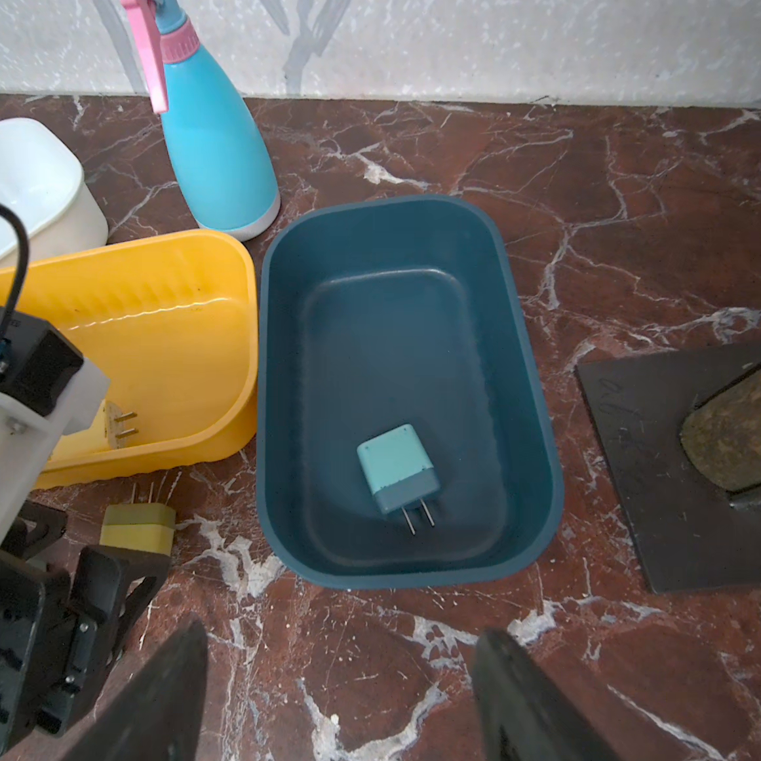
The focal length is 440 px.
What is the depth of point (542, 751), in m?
0.066
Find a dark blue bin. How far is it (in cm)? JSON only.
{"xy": [392, 329], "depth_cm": 35.0}
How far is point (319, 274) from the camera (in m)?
0.364
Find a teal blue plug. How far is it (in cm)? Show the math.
Location: (397, 465)
Edges: (373, 495), (434, 468)
Apparent size = sqrt((434 - 373)**2 + (495 - 468)**2) = 67 px
Actual size ~ 4.1 cm
Distance from the camera = focal length * actual size / apparent size = 440 * 4.1 / 67 = 26.9 cm
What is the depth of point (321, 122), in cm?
46.6
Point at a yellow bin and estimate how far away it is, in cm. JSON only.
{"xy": [152, 304], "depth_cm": 38.2}
